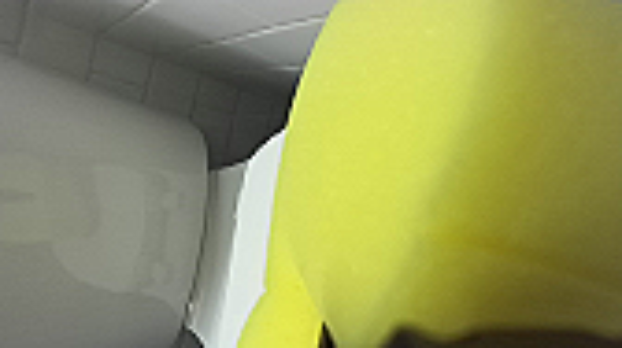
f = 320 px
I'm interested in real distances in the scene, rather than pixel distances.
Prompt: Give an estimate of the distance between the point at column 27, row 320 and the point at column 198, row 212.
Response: 0.194 meters.

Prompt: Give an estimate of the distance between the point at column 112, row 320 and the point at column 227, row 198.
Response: 0.190 meters.

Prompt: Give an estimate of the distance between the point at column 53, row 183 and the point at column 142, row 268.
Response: 0.133 meters.

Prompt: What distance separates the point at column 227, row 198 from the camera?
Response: 0.417 meters.

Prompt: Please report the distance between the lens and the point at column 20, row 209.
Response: 0.299 meters.

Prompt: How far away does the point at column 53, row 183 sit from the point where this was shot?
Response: 0.317 meters.

